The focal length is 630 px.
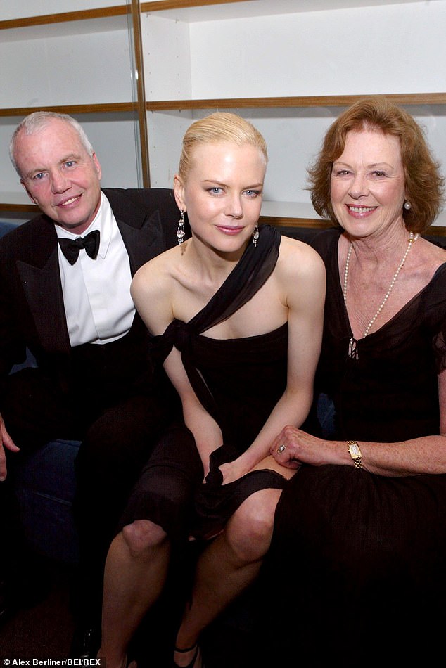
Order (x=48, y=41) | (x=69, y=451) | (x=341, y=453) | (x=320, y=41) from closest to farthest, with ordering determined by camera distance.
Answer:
1. (x=341, y=453)
2. (x=69, y=451)
3. (x=320, y=41)
4. (x=48, y=41)

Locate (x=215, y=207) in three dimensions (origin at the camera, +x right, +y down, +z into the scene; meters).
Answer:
(-0.02, -0.28, 1.41)

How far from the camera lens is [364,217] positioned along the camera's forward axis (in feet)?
5.09

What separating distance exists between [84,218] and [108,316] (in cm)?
29

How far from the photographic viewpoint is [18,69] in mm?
3504

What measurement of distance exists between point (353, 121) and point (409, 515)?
0.92 metres

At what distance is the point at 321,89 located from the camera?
2.80 metres

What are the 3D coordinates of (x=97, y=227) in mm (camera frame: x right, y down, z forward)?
(-375, -318, 1889)

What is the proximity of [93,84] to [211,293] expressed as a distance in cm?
220

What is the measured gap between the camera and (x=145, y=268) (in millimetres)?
1659

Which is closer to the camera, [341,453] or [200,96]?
[341,453]

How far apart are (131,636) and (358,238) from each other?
113 centimetres

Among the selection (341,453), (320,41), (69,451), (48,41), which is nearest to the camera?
(341,453)

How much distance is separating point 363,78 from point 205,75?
0.81 m

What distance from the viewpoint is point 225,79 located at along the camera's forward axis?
3.03m

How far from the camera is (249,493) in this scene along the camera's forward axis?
1414mm

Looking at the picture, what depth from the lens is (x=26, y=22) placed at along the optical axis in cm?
309

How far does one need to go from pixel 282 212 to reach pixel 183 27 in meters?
1.08

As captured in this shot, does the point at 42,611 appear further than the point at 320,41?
No

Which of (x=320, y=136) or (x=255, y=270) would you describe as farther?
(x=320, y=136)

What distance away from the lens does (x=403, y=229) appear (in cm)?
161

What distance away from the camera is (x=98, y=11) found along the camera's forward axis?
293cm

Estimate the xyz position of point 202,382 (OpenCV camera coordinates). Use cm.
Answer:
(-5, 13, 167)
